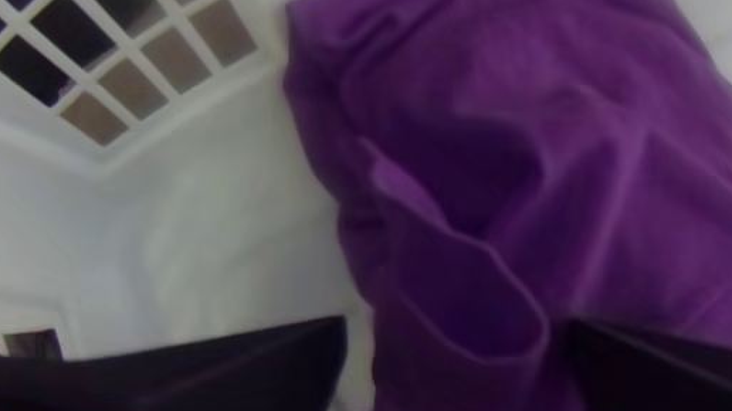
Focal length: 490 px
Need depth of the surface at <148, 179> from the camera.
[a] 180 mm
[b] 848 mm
[c] 391 mm
Answer: a
Less than 130 mm from the camera: is that where the surface at <183, 196> is?
[a] Yes
[b] No
Answer: b
Estimate depth: the surface at <136, 226>.
[a] 118 mm
[b] 178 mm
Answer: b
Give me the direct distance from the surface at <291, 160> to the surface at <148, 179>.
[a] 60 mm
[b] 203 mm
[c] 110 mm
Answer: a
Could you work out the distance between the surface at <176, 258> and the surface at <213, 291>?
Answer: 20 mm
